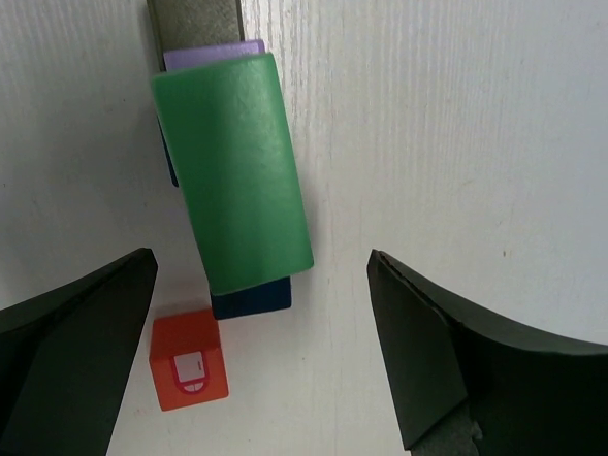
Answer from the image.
Which of the wood block tower seen at (219,135) or the red block seen at (189,357) would a ball rolled straight from the camera at constant speed hit first, if aimed at each in turn?

The wood block tower.

Suppose the red block seen at (189,357) were placed in the wood block tower seen at (219,135)'s spot. Would it appear larger in the camera image than it does now?

Yes.

With the camera turning rightward, would whatever is at the centre of the current view leave the shot earlier or later than the dark grey block seen at (193,9)?

Later.

If the dark grey block seen at (193,9) were pushed sideways toward the image's middle, would it go right or left?

Right.

